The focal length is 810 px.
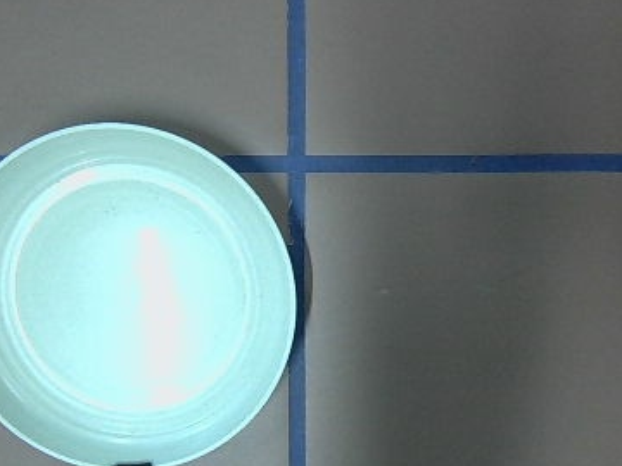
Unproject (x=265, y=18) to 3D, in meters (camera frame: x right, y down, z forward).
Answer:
(-0.025, -0.117, 0.454)

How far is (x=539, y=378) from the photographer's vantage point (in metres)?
0.468

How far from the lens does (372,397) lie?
1.557 ft

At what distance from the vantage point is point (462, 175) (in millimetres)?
457

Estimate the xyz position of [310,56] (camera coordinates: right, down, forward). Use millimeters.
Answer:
(0, -97, 455)

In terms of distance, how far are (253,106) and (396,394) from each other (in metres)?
0.187

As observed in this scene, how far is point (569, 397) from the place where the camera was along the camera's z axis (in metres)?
0.468

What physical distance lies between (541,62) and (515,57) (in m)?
0.015

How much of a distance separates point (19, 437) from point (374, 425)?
0.216 metres

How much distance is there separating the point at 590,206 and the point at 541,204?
0.090 ft

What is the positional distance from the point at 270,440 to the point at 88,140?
0.203 metres

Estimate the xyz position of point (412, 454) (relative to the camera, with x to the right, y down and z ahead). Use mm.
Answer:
(61, 134, 478)

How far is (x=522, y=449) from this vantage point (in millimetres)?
473

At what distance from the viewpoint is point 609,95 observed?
44.7cm

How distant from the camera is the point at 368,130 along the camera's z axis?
1.500ft

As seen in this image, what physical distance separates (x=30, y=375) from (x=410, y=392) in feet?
0.735

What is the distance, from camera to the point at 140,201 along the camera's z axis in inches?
18.24

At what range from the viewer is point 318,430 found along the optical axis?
0.479m
